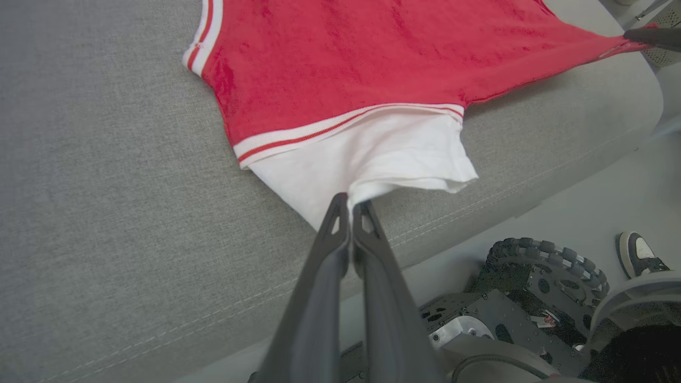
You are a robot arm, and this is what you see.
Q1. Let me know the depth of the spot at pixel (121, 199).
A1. 6.1 inches.

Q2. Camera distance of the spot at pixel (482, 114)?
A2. 10.2 inches.

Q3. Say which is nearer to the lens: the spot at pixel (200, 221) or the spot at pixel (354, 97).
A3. The spot at pixel (200, 221).

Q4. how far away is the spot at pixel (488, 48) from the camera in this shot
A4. 10.9 inches.

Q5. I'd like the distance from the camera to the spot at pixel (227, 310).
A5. 6.5 inches.

